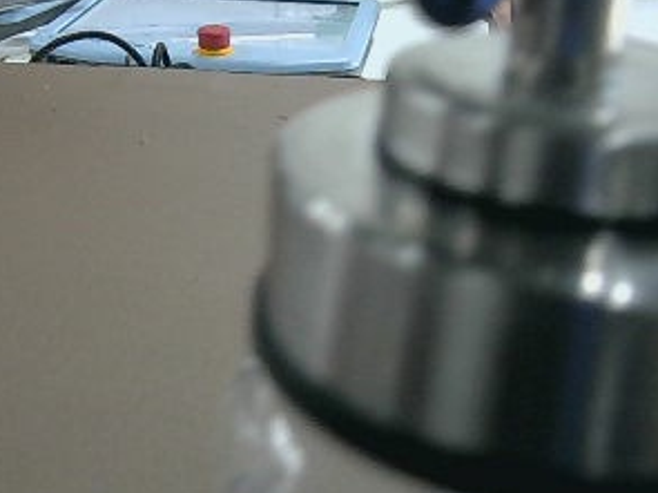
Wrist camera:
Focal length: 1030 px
I'm trying to tell which is farther from the camera, point column 480, row 360 or point column 190, row 47. Tell me briefly. Point column 190, row 47, it's more distant.
How far is point column 407, row 199 from point column 190, row 47? Tell me briefly. Around 62.3 centimeters.
Give the depth of point column 398, row 264 relative to the camera. Tell me briefly. Close to 28.9 centimeters.
Give the depth of point column 371, row 244 relative to the camera. Tell me briefly. Close to 29.6 centimeters.
